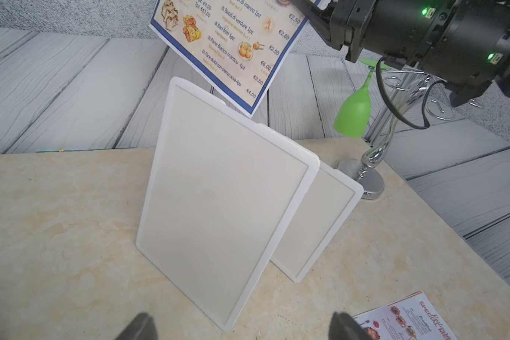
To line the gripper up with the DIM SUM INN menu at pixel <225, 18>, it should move 11 millimeters to the left and 115 millimeters up.
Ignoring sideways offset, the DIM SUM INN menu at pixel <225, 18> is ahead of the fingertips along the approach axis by 264 millimeters.
